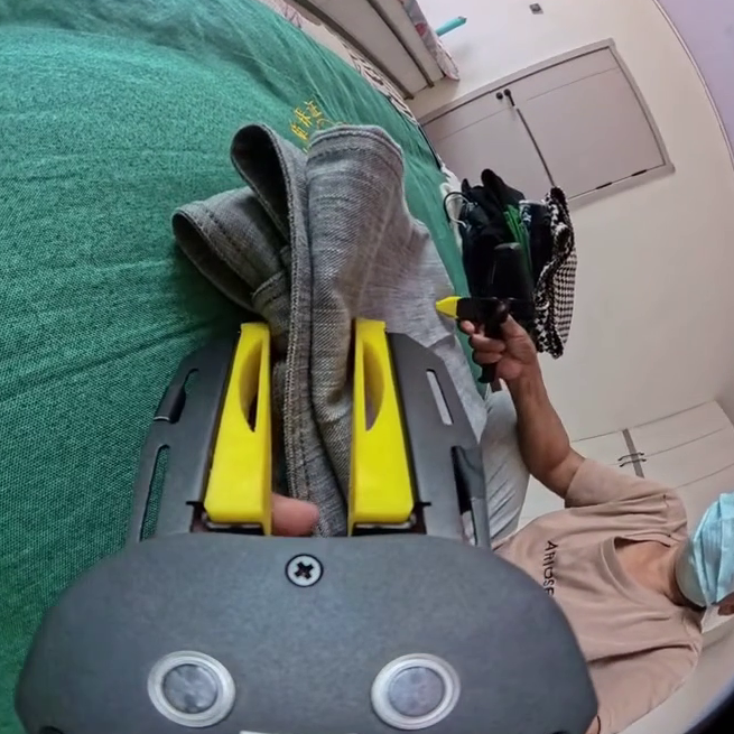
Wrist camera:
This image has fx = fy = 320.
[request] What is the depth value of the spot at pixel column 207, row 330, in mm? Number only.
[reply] 166
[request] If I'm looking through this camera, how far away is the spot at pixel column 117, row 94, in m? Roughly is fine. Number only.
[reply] 0.12
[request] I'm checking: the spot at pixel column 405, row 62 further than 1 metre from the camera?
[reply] yes
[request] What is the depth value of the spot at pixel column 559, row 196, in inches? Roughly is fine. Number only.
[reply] 32
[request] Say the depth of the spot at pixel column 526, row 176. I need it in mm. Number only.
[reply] 2301
